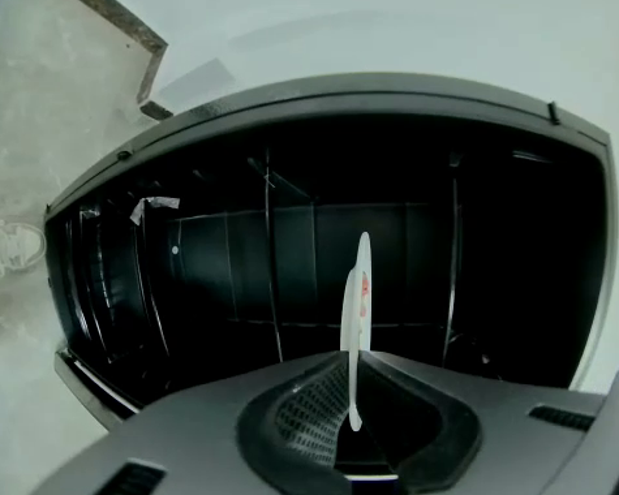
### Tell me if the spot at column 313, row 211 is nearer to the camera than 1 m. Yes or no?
yes

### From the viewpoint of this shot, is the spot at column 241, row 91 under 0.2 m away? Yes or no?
yes

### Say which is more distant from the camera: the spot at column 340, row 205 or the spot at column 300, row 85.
the spot at column 340, row 205

